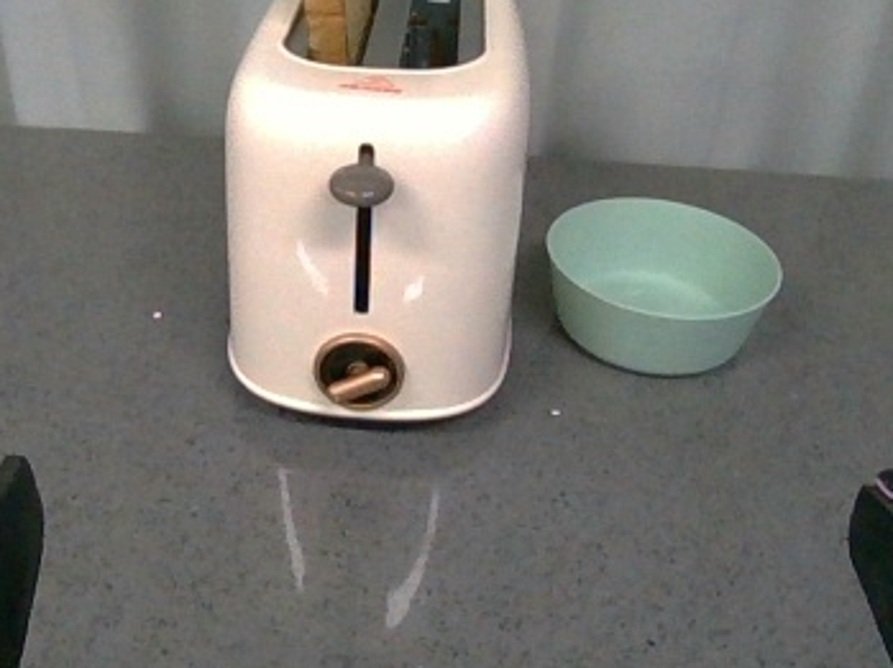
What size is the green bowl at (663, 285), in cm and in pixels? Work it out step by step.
Real size ≈ 11.0 cm
Opposite edges: (554, 276), (771, 298)
Size in pixels = √((771 - 554)² + (298 - 276)²) = 218 px
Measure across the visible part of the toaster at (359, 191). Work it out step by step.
Real size ≈ 12.2 cm
Opposite edges: (226, 191), (520, 191)
Size in pixels = 520 - 226 = 294 px
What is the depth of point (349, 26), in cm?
45.0
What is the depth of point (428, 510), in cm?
43.4
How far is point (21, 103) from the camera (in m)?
0.761
